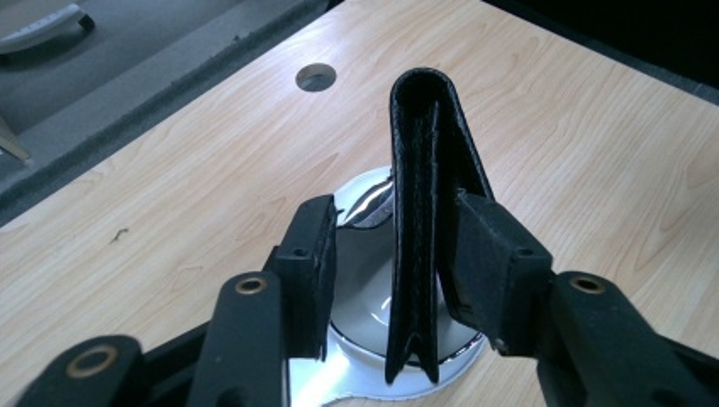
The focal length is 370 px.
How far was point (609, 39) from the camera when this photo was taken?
1.16 meters

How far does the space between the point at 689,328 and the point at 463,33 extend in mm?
382

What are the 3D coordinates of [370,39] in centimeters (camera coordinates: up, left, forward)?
(20.9, -1.3, 46.7)

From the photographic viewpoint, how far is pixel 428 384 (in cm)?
26.3

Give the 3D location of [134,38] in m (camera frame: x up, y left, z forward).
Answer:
(0.632, 0.858, 1.391)

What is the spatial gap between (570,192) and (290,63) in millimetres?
345

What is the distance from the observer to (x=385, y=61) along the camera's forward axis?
44.6 centimetres

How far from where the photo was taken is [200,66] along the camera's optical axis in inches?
51.10

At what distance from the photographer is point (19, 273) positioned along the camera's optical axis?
33.7 centimetres

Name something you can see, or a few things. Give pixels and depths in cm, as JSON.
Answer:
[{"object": "folded black leather wallet", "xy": [421, 221], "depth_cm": 10.6}]

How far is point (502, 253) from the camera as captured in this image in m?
0.08

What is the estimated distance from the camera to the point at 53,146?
1.17 m

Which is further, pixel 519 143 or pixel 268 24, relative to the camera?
pixel 268 24

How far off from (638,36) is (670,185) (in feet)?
3.44

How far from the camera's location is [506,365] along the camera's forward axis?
276 mm

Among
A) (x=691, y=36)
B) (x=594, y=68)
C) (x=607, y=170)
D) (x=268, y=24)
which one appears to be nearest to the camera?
(x=607, y=170)

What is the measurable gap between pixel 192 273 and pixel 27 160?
4.060ft

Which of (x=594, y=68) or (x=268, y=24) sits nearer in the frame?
(x=594, y=68)
